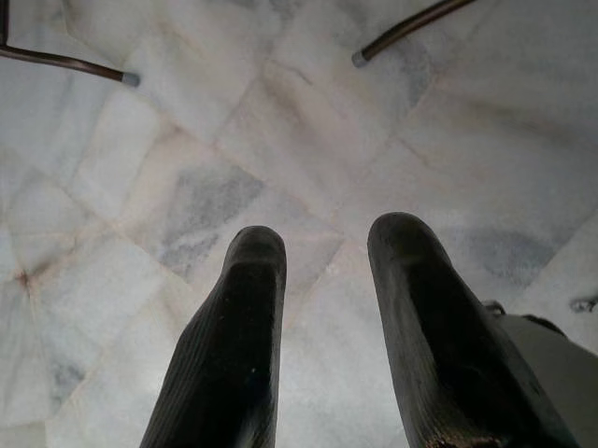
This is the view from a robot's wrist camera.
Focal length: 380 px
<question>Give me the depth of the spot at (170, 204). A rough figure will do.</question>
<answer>738 mm</answer>
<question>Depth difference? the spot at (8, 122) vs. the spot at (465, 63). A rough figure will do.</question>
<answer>249 mm</answer>
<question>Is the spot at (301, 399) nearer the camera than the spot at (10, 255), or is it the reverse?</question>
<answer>the spot at (301, 399)</answer>
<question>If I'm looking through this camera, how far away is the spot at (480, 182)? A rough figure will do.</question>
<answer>602 mm</answer>
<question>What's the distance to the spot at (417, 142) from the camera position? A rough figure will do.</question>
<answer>626 mm</answer>
